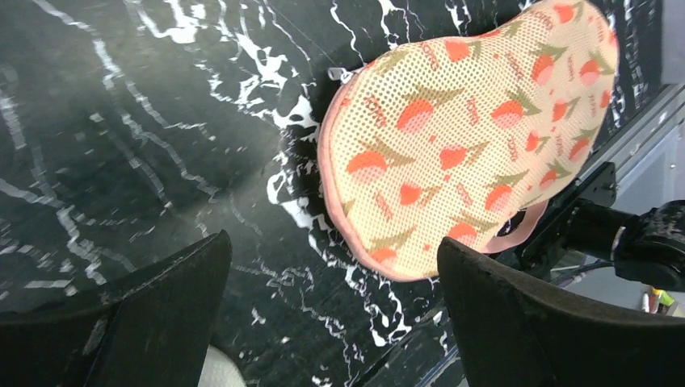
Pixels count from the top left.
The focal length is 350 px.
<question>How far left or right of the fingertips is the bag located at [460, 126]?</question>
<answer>About 9.0 cm right.</answer>
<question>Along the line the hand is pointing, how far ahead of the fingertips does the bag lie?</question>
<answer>Around 11.8 cm to go.</answer>
